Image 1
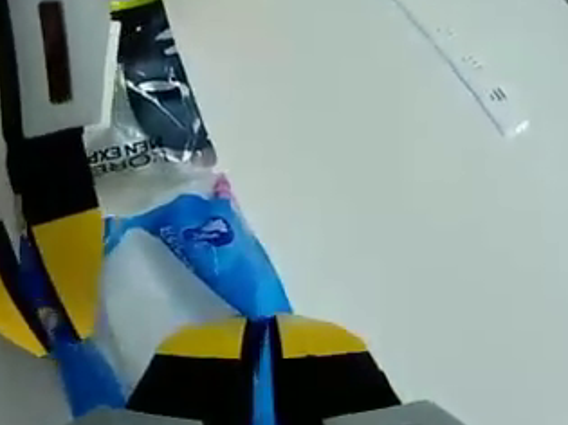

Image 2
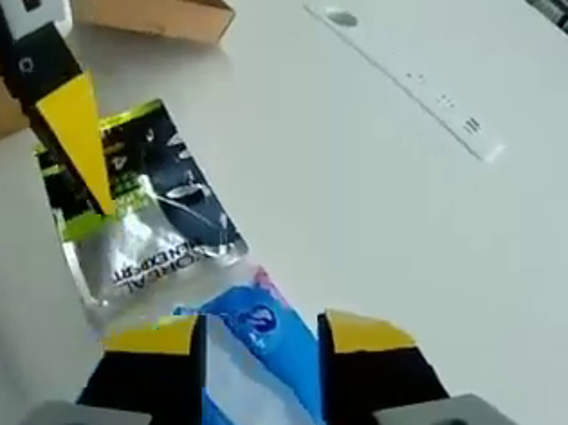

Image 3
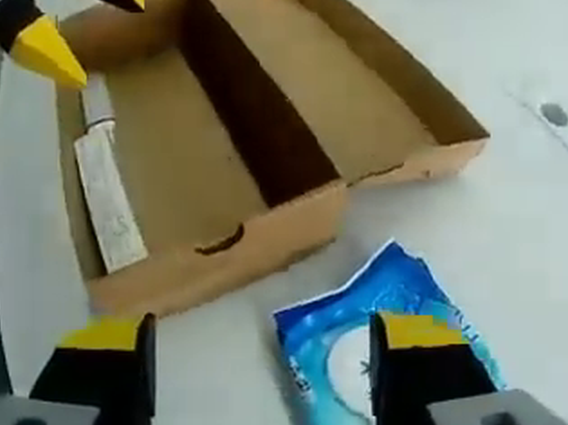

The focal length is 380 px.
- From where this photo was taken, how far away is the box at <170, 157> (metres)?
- 0.320 meters
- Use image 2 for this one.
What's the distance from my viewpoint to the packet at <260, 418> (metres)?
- 0.158 meters
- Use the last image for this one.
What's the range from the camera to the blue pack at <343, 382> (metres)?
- 0.208 meters
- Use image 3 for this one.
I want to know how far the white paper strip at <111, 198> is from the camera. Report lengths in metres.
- 0.228 meters
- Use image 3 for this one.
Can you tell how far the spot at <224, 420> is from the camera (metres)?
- 0.222 meters
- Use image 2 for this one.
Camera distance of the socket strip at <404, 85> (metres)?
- 0.388 meters
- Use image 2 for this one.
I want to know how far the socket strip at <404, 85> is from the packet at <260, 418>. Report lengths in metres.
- 0.358 meters
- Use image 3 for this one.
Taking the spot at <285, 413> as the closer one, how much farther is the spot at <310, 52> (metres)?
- 0.121 meters
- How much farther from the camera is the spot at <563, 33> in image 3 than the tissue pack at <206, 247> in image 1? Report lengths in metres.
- 0.309 meters
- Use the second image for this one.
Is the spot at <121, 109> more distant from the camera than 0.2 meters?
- yes
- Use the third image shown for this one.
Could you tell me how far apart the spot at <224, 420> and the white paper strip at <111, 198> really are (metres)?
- 0.164 meters
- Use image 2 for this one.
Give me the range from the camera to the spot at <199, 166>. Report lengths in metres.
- 0.291 meters
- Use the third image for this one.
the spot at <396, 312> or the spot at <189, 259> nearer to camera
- the spot at <189, 259>
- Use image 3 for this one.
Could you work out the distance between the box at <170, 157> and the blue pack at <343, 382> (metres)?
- 0.230 meters
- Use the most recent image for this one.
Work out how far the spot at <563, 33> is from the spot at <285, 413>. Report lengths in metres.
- 0.653 meters
